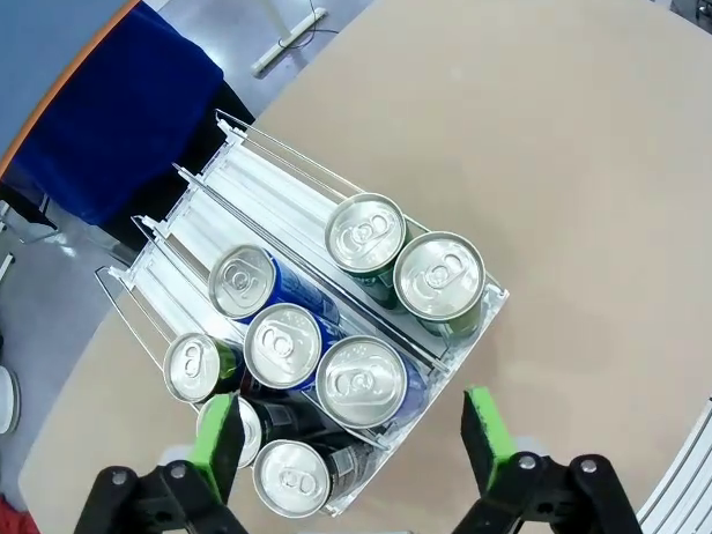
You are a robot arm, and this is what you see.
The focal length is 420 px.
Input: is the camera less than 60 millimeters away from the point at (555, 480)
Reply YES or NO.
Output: NO.
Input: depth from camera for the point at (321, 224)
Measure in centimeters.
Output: 41.9 centimeters.
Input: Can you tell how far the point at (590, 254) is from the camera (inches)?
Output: 13.4 inches.
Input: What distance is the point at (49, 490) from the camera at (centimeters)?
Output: 42.8 centimeters.
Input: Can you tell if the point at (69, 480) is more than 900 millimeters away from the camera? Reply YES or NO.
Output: NO.
